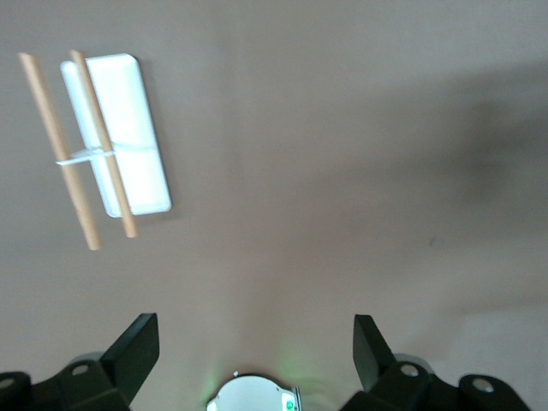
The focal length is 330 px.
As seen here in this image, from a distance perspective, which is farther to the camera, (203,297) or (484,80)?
(203,297)

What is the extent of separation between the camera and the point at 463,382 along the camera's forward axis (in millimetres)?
98

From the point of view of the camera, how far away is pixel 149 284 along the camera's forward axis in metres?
0.61

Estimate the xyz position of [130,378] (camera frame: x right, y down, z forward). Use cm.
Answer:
(-5.5, 6.3, 12.3)

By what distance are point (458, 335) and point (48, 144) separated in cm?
83.3

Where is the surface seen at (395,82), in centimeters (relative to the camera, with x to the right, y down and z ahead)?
(18.3, -19.5, 50.9)

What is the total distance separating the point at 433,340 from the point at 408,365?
672mm

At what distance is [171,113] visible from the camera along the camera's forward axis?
51.1cm

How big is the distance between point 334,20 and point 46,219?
564mm

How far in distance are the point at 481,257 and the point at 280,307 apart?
0.39m

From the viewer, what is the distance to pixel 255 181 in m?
0.55

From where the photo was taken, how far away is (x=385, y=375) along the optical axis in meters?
0.10

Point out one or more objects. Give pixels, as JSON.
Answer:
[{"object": "rack", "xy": [95, 145]}]

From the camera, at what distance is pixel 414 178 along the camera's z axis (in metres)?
0.56

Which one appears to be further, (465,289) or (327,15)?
(465,289)

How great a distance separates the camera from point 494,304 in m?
0.65

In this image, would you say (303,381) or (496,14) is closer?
(496,14)

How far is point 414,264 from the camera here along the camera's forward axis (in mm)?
616
